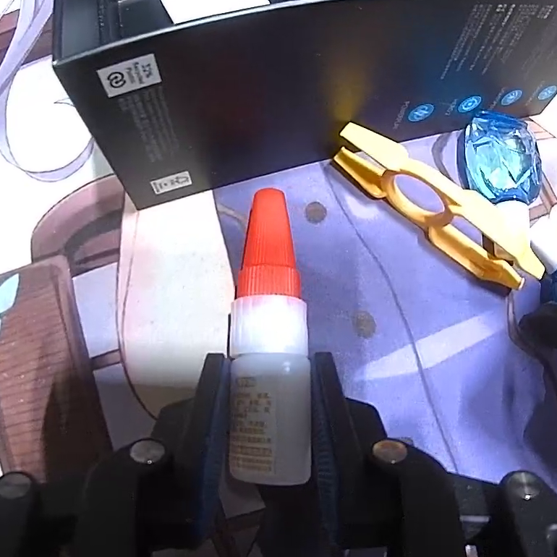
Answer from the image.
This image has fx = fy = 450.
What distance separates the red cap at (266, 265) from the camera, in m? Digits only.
0.123
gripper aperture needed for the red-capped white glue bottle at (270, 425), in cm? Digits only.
2.1
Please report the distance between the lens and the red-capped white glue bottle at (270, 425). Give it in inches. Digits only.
4.3
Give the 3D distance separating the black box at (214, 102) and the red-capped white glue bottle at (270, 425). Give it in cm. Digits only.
8.4
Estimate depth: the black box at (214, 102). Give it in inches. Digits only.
4.2
